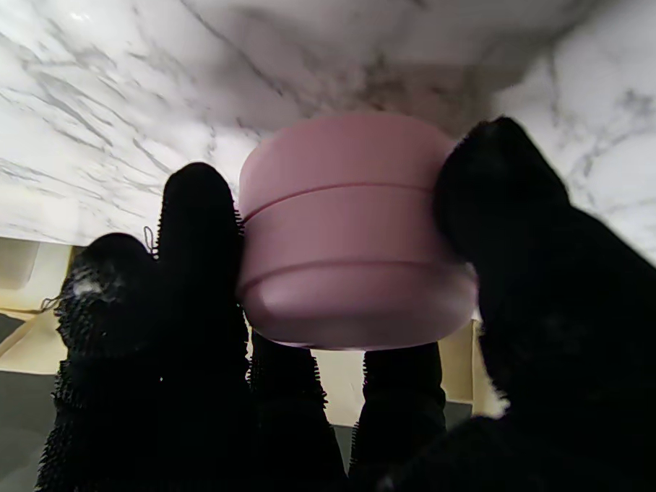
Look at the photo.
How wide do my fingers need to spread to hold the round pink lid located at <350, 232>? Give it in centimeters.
~4.5 centimetres.
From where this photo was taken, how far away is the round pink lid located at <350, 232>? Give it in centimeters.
~8.3 centimetres.
